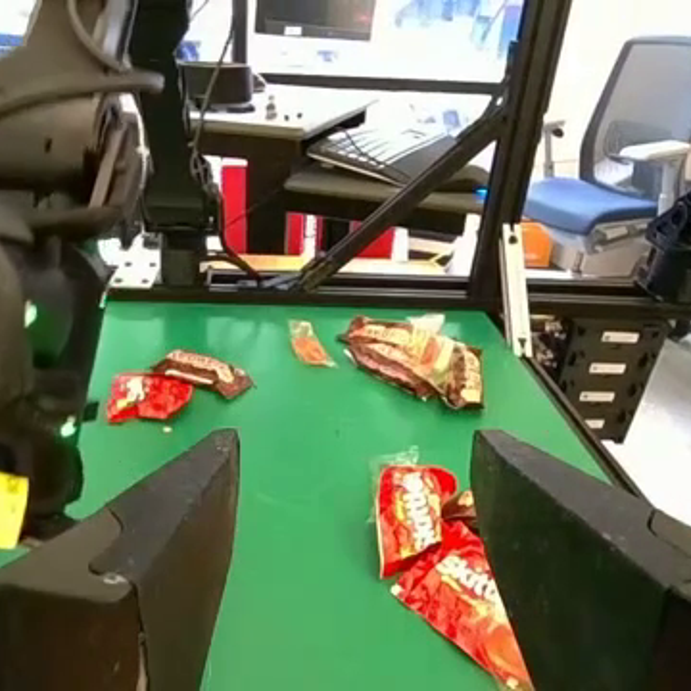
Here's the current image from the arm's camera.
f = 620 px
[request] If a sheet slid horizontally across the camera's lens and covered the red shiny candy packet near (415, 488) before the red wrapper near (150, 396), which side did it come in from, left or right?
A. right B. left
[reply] A
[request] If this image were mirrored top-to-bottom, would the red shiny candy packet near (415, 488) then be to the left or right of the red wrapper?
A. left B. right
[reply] B
